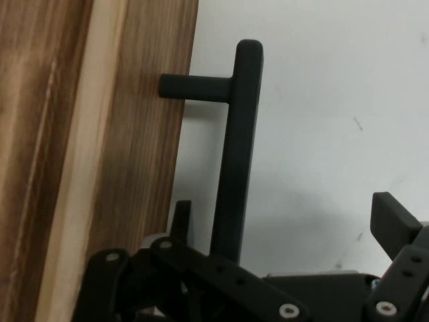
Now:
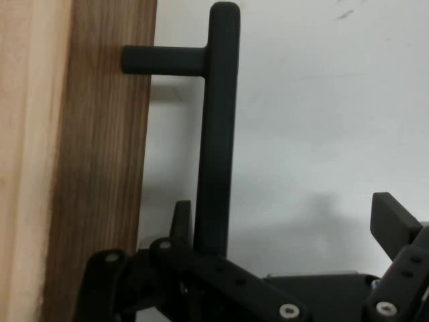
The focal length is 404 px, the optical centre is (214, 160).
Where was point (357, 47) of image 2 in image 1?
out of view
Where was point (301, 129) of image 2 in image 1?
out of view
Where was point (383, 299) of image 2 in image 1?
on the gripper
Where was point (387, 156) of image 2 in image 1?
out of view
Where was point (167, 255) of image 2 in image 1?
on the gripper
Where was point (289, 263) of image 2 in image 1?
out of view
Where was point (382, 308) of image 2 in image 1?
on the gripper
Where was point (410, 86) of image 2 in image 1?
out of view
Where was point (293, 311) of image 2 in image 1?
on the gripper
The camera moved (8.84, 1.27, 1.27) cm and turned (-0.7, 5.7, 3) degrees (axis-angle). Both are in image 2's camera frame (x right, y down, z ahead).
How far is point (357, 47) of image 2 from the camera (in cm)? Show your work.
Match in image 1: out of view, so can't triangulate
Estimated depth ≈ 24.3 cm
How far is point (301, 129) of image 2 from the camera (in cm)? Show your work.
Match in image 1: out of view, so can't triangulate
Estimated depth ≈ 23.9 cm
